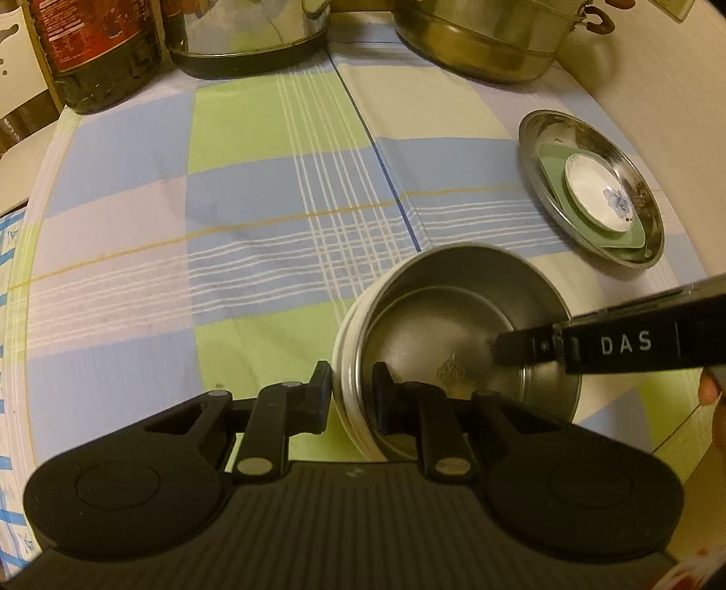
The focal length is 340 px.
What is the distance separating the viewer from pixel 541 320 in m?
0.161

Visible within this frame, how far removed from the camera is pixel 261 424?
7.7 centimetres

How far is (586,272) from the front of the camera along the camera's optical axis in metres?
0.270

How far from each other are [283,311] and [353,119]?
213 millimetres

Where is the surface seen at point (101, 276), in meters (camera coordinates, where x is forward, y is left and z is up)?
(0.222, 0.209, 0.010)

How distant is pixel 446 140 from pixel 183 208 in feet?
0.857

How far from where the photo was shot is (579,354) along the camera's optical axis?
106mm

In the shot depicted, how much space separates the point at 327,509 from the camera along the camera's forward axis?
0.049 meters

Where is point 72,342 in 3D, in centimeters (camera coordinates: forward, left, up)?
(19.6, 22.4, -4.4)

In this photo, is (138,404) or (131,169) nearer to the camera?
(138,404)

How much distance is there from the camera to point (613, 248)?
0.280 meters

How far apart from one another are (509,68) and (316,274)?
14.82 inches

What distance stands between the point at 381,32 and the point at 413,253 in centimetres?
39.5

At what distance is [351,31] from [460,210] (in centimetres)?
35.2

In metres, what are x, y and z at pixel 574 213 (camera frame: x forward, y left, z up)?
(0.293, -0.229, 0.077)

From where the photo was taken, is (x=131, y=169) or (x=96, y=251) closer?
(x=96, y=251)

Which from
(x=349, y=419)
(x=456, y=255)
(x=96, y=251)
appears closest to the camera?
(x=349, y=419)

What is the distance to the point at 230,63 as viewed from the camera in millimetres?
314

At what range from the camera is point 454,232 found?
27.1 centimetres

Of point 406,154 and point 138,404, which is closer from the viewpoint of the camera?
point 138,404

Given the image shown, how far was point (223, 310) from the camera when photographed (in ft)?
0.740

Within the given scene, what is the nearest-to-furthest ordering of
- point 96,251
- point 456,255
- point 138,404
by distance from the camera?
point 456,255
point 138,404
point 96,251

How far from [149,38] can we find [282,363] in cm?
42.6
